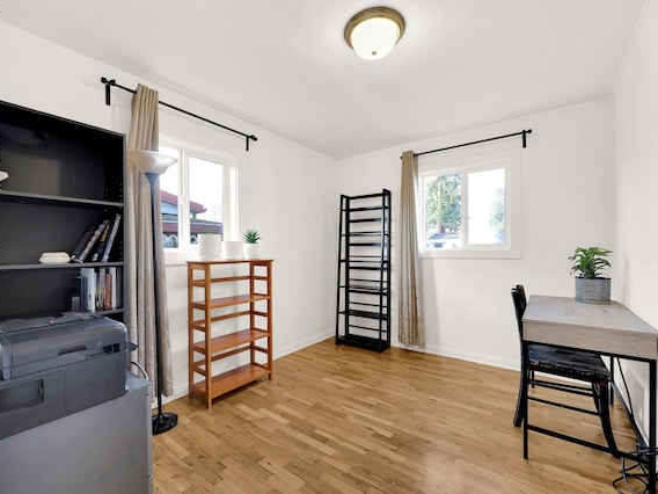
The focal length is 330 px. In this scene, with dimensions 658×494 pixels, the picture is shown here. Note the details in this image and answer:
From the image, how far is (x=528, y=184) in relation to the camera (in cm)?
319

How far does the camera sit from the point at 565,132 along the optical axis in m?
3.01

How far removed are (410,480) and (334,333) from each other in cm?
280

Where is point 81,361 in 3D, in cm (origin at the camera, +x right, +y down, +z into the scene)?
(-96, 44, 122)

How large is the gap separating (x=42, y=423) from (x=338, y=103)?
283 centimetres

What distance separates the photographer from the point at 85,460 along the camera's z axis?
123 centimetres

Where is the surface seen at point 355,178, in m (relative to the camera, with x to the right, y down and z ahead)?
(0.34, -0.92, 4.35)

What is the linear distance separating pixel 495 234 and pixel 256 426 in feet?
9.34

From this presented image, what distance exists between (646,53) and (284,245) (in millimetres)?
3126

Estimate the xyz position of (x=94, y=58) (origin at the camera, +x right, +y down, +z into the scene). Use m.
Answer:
(-1.59, -1.27, 2.13)

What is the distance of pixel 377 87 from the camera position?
8.57 ft

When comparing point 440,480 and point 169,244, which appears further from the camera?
point 169,244

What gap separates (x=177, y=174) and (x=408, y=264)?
8.29 ft

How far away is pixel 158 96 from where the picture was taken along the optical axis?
2.40 m

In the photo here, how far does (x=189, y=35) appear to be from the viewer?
6.34 feet

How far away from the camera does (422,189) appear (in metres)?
3.85

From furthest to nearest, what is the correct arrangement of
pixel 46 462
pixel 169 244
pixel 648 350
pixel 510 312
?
1. pixel 510 312
2. pixel 169 244
3. pixel 648 350
4. pixel 46 462

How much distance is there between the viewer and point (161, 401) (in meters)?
2.35

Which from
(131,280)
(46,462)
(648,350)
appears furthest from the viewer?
(131,280)

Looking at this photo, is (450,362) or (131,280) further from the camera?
(450,362)

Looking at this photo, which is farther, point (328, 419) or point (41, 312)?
point (328, 419)

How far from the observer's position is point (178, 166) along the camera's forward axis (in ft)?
9.03

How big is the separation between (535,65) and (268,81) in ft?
6.31
